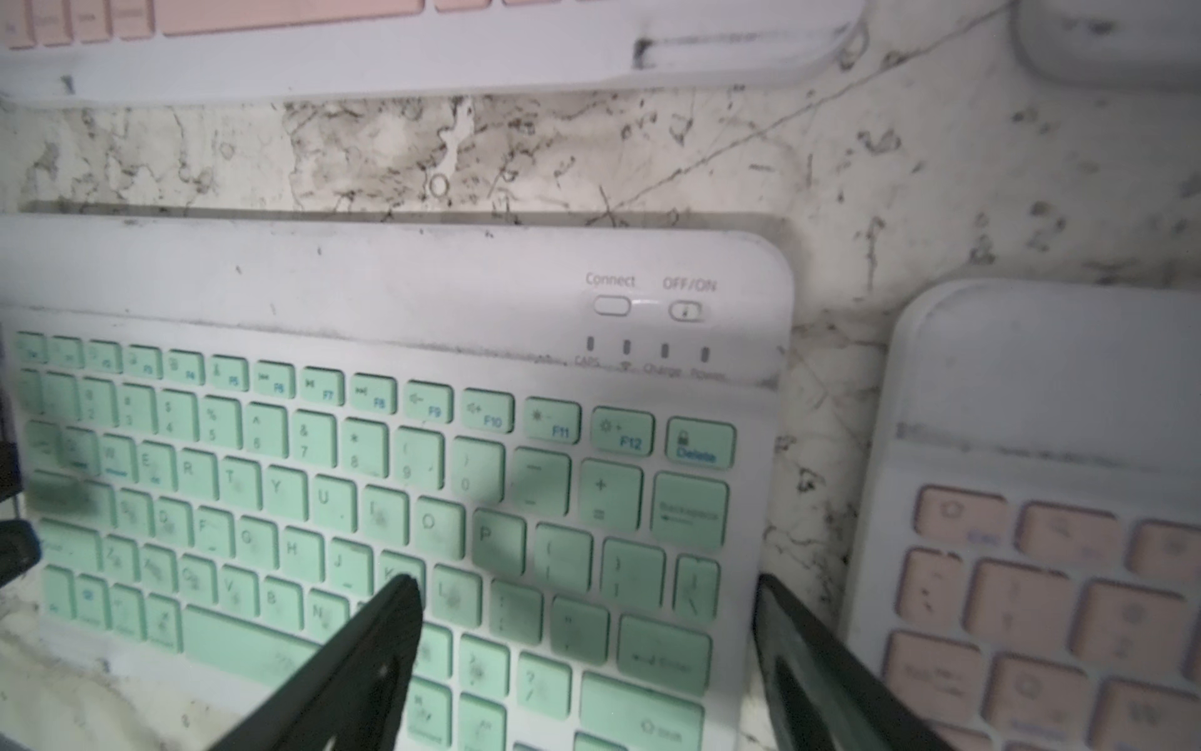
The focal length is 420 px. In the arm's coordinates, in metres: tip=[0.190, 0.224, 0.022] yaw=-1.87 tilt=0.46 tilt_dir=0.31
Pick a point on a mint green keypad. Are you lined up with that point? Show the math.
Mint green keypad: at (363, 468)
Going straight down, the gripper lands at: (594, 590)
Error right in the picture ≈ -0.063 m
Error up in the picture ≈ 0.024 m
Picture right, in the arm's axes = (cos(yaw), sin(yaw)) = (cos(-1.87), sin(-1.87)) = (-0.295, -0.956)
Picture up, in the arm's axes = (-sin(yaw), cos(yaw)) = (0.956, -0.295)
Move = error right * picture right + error up * picture up = -0.063 * (-0.295, -0.956) + 0.024 * (0.956, -0.295) = (0.042, 0.053) m
Target = tip + move = (0.190, 0.224) + (0.042, 0.053) = (0.232, 0.277) m
Distance to move = sqrt(0.042^2 + 0.053^2) = 0.068 m
Lined up (within 0.02 m)? 0.068 >= 0.02, so no
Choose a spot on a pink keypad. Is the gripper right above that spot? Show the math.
Pink keypad: at (1053, 586)
Going straight down, the gripper lands at: (594, 590)
Error right in the picture ≈ 0.091 m
Error up in the picture ≈ 0.012 m
Picture right, in the arm's axes = (cos(yaw), sin(yaw)) = (cos(-1.87), sin(-1.87)) = (-0.295, -0.956)
Picture up, in the arm's axes = (-sin(yaw), cos(yaw)) = (0.956, -0.295)
Move = error right * picture right + error up * picture up = 0.091 * (-0.295, -0.956) + 0.012 * (0.956, -0.295) = (-0.015, -0.091) m
Target = tip + move = (0.190, 0.224) + (-0.015, -0.091) = (0.175, 0.133) m
Distance to move = sqrt((-0.015)^2 + (-0.091)^2) = 0.092 m
Lined up (within 0.02 m)? 0.092 >= 0.02, so no
